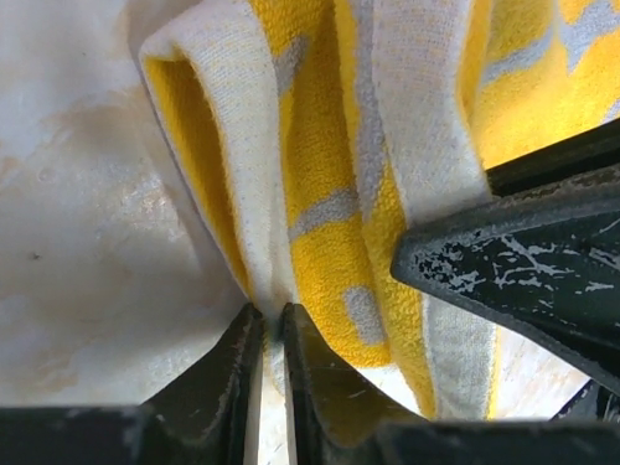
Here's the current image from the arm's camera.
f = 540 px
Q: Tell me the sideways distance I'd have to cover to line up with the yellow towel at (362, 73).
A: right: 17 millimetres
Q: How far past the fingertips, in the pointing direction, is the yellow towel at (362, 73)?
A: 10 millimetres
